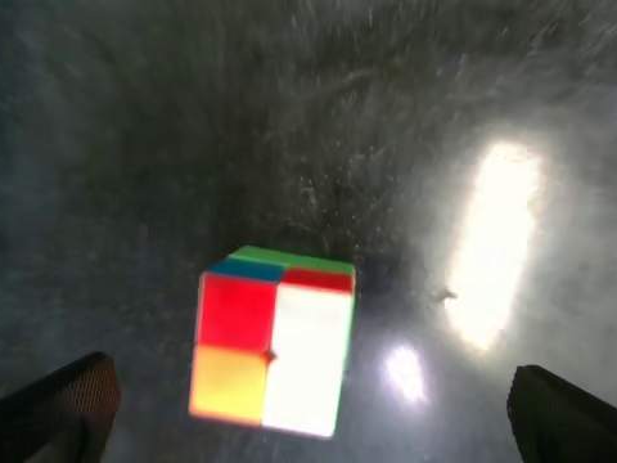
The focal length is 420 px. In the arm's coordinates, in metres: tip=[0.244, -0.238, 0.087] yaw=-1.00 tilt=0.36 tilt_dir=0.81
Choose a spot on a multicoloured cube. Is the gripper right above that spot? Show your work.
Multicoloured cube: at (274, 341)
Going straight down, the gripper lands at: (331, 315)
Gap right in the image ≈ -0.018 m
Gap up in the image ≈ -0.010 m
Image right, in the arm's axes = (cos(yaw), sin(yaw)) = (cos(-1.00), sin(-1.00)) = (0.540, -0.841)
Image up, in the arm's axes = (-sin(yaw), cos(yaw)) = (0.841, 0.540)
Move = gap right × image right + gap up × image up = -0.018 × (0.540, -0.841) + (-0.010) × (0.841, 0.540) = (-0.018, 0.010) m
New position = tip + move = (0.244, -0.238) + (-0.018, 0.010) = (0.226, -0.228) m
Length of the move = √((-0.018)² + 0.010²) = 0.021 m
Lined up (within 0.02 m)? 0.021 ≥ 0.02, so no
